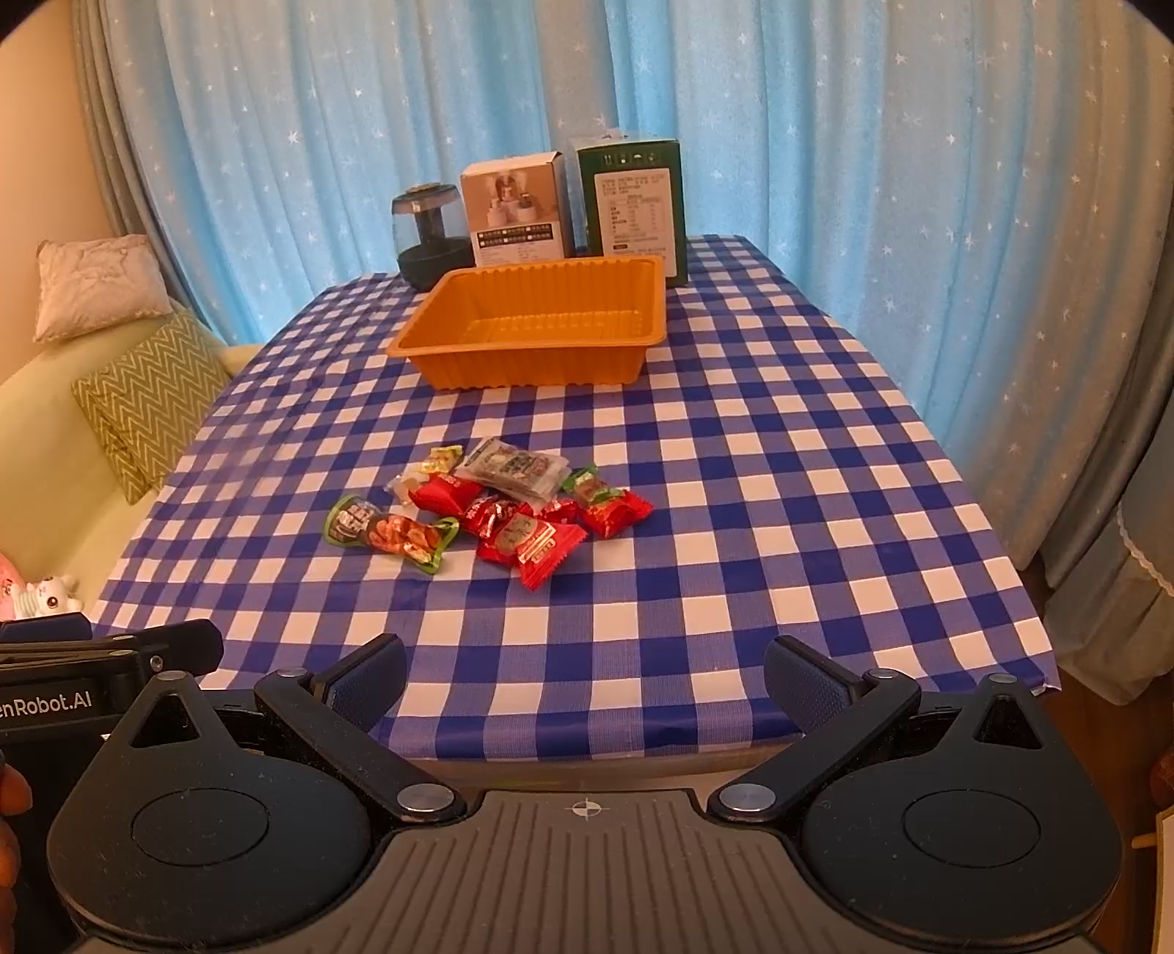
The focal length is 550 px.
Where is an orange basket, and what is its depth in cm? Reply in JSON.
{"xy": [572, 319], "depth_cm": 64.3}
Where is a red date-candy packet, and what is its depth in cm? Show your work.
Location: (446, 494)
Edge pixels: (415, 486), (472, 503)
Apparent span = sqrt((472 - 415)^2 + (503 - 486)^2) = 59 px
Actual span ≈ 4.5 cm
Distance = focal length * actual span / apparent span = 550 * 4.5 / 59 = 41.9 cm
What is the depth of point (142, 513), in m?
1.046
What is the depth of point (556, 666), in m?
0.318
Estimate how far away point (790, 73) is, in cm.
68.9
